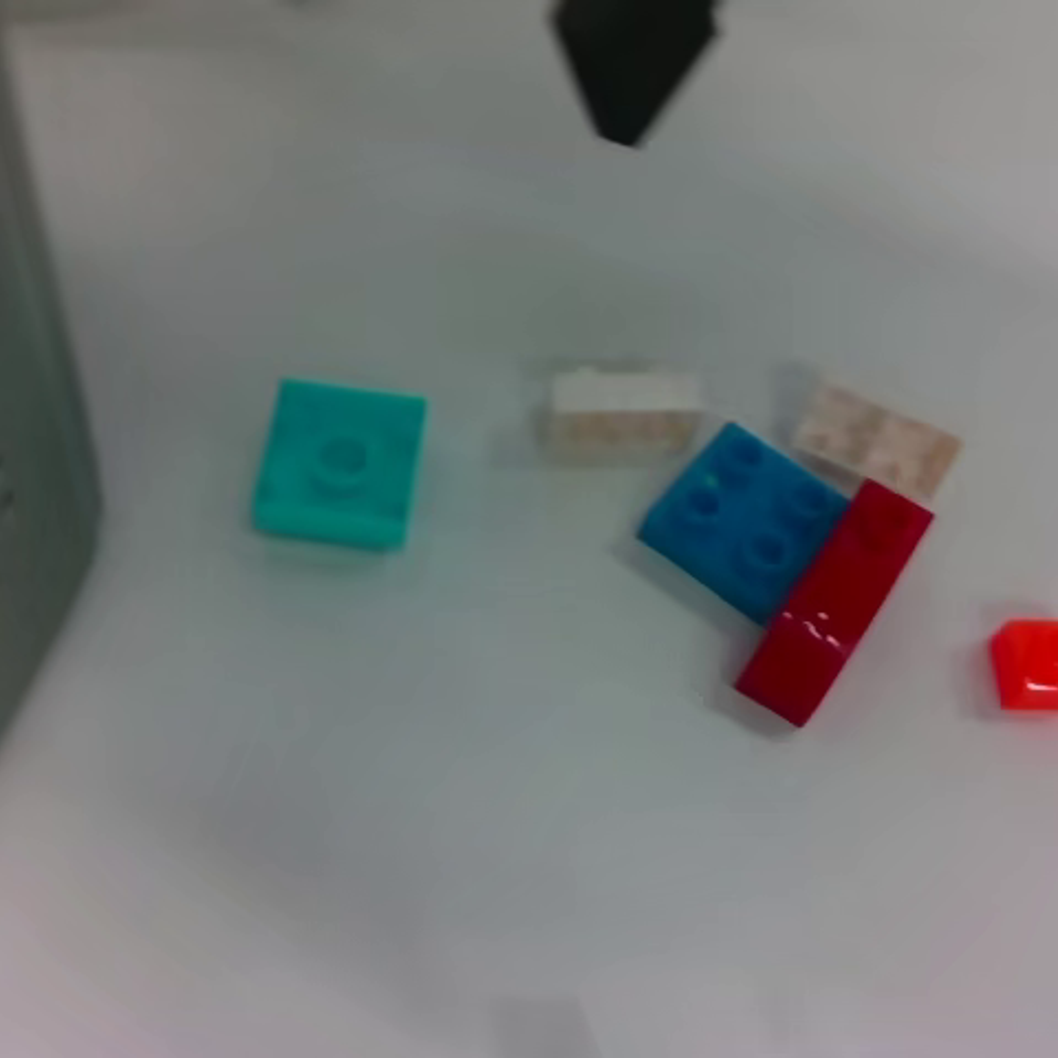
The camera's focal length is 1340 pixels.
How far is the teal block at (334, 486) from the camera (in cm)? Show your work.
True size ≈ 3.3 cm
Edges: (327, 540), (349, 388)
Size in pixels = sqrt((349 - 327)^2 + (540 - 388)^2) = 154 px
Depth = focal length * true size / size in pixels = 1340 * 3.3 / 154 = 28.7 cm
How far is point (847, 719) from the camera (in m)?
0.262
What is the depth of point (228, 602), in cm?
26.9
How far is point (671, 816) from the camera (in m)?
0.251
